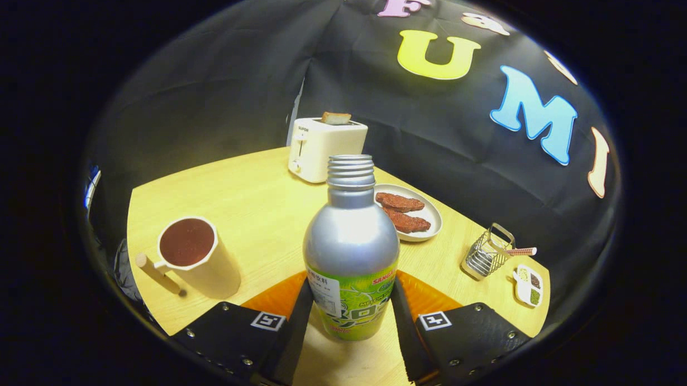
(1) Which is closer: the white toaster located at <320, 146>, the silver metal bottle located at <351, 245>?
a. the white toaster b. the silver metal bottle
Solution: b. the silver metal bottle
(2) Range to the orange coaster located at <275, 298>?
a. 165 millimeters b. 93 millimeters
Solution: b. 93 millimeters
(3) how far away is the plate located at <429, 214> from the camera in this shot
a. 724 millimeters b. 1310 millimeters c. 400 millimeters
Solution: c. 400 millimeters
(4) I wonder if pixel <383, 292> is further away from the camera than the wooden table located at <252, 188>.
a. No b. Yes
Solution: a. No
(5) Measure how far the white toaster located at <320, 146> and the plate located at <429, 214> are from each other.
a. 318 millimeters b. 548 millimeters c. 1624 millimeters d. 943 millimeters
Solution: a. 318 millimeters
